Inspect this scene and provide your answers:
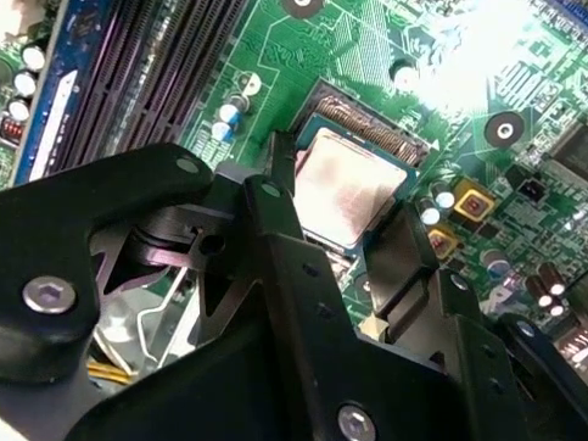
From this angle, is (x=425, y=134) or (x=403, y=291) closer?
(x=403, y=291)

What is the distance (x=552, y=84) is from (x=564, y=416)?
3.75 inches

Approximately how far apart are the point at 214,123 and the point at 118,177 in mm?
57

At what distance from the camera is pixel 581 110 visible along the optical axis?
147 millimetres

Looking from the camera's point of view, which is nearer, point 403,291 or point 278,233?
point 278,233

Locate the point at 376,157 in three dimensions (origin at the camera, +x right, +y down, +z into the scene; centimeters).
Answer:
(2.5, -1.9, 14.5)

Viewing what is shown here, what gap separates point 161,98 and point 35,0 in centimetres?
4.0

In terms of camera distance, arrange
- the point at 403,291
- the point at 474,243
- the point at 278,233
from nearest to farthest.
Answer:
the point at 278,233 → the point at 403,291 → the point at 474,243

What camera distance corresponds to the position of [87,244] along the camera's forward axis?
0.255ft

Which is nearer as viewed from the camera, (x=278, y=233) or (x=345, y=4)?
(x=278, y=233)

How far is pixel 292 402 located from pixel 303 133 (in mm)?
92

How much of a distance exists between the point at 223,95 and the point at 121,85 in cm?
3.0

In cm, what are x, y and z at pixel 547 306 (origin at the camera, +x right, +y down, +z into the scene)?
(9.4, 3.2, 17.6)

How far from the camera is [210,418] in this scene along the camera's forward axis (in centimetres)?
6.3

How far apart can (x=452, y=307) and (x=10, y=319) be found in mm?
89

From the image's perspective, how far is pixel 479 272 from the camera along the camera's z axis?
7.18 inches

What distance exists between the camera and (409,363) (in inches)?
3.59

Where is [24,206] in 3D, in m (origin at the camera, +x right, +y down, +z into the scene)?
(-0.044, -0.002, 0.078)

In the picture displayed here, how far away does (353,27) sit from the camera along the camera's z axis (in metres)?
0.138

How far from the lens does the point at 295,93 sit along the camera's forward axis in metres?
0.149

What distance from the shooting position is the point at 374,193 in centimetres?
15.1

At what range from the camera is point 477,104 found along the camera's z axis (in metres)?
0.148

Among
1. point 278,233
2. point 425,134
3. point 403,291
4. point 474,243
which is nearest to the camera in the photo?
point 278,233
